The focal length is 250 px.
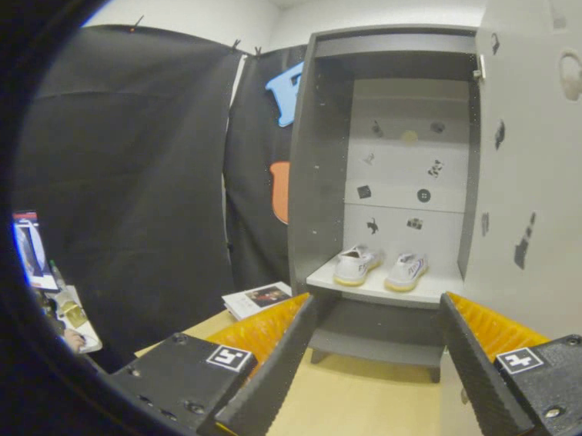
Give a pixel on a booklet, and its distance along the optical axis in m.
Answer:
(258,299), 0.833 m

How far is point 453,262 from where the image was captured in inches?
22.74

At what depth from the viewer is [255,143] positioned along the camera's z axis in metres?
1.128

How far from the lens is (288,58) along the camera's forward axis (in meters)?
1.026

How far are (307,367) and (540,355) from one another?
70.3cm

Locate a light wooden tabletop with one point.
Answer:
[369,401]

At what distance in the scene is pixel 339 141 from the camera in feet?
2.077

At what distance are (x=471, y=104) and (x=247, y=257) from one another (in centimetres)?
115.4

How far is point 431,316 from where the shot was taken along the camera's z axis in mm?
608

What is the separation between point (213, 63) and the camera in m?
1.020

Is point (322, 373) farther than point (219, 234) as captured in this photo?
No

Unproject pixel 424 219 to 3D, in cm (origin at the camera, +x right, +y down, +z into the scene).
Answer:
(35.5, 0.7, 60.8)

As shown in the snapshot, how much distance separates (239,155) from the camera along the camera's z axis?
1149 mm

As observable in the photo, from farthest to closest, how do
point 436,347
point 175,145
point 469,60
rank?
1. point 175,145
2. point 436,347
3. point 469,60

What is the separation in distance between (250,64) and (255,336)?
141.6 centimetres

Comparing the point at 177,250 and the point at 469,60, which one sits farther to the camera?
the point at 177,250

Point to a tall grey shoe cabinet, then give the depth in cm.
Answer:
(327,174), 60.7 cm

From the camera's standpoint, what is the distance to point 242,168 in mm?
1145

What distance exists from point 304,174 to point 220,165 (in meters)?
0.793

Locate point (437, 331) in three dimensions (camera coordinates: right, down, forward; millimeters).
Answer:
(367, 371, 539)
